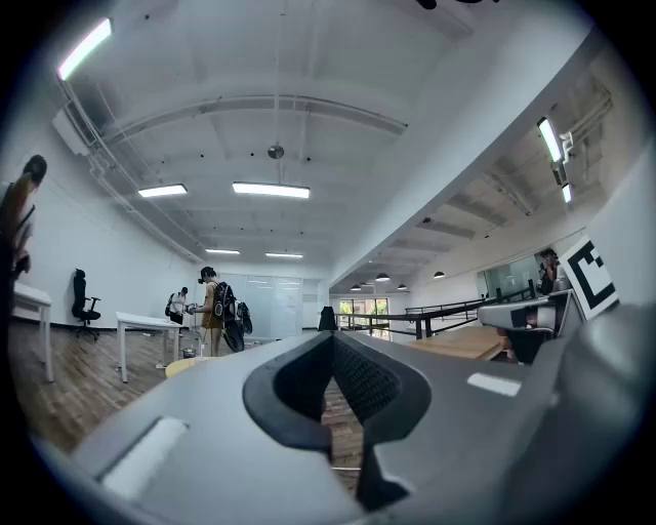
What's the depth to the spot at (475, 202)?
952.3 centimeters
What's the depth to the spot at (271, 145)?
588.6 centimeters
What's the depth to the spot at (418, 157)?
416.0 centimeters
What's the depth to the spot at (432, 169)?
368.2 centimeters
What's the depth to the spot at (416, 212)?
451.4 centimeters
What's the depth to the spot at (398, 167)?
532.1 centimeters
